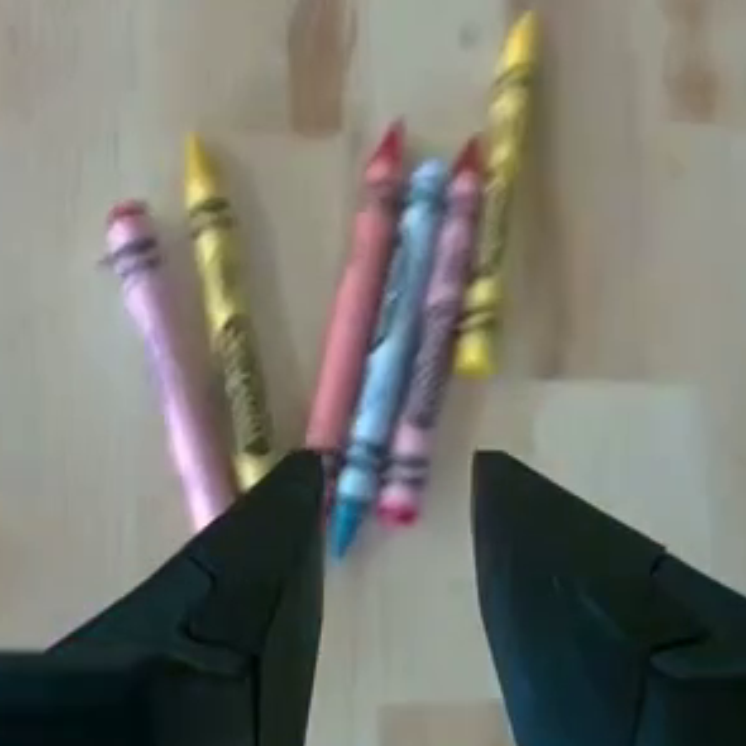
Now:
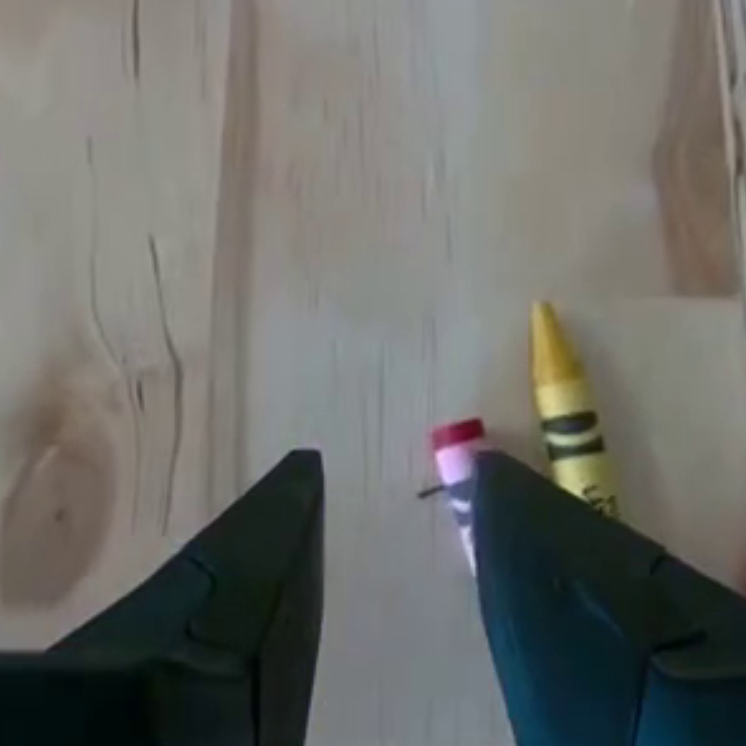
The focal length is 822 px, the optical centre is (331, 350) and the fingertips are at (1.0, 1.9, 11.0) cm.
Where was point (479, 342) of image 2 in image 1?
[149, 148]
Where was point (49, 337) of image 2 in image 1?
out of view
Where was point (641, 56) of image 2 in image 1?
out of view
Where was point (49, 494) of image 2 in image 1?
out of view
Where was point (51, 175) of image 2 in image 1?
out of view
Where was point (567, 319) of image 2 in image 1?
[213, 143]
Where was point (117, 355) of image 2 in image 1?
out of view
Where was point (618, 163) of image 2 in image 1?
[260, 34]
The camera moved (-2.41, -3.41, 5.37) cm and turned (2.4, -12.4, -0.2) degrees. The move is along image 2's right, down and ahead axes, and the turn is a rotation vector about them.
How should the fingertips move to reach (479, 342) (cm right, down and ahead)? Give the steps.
Same point in image 1: (149, 148)
Lens distortion: small
Without the rotation = (149, 148) rotated by (-2.4, 12.4, 0.2) degrees = (331, 188)
Parallax in y = 188 - 342 = -154 px
Pixels from centre = 188 - 350 = -162 px
Depth = (focal length * move down - pixels from centre * move ahead) / parallax = (822 * (-3.41) - (-162) * 5.37) / (-154) = (-2803.02 - (-869.94)) / (-154) = -1933.08 / (-154) = 12.6 cm
Right of the camera = (x - centre x) * depth / focal length = (479 - 331) * 12.6 / 822 = 2.3 cm
Down from the camera = (y - centre y) * depth / focal length = (342 - 350) * 12.6 / 822 = -0.1 cm
Offset = (right, down, depth) - fingertips = (2.3, -0.1, 12.6) - (1.0, 1.9, 11.0) = (1.3, -2.0, 1.6) cm
Between the fingers? no
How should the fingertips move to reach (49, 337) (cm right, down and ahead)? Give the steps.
Same point in image 1: out of view, so can't triangulate
Depth by eye ~ 13.4 cm
Right of the camera = (x - centre x) * depth / focal length = (49 - 331) * 13.4 / 822 = -4.6 cm
Down from the camera = (y - centre y) * depth / focal length = (337 - 350) * 13.4 / 822 = -0.2 cm
Offset = (right, down, depth) - fingertips = (-4.6, -0.2, 13.4) - (1.0, 1.9, 11.0) = (-5.6, -2.1, 2.4) cm
Between the fingers? no
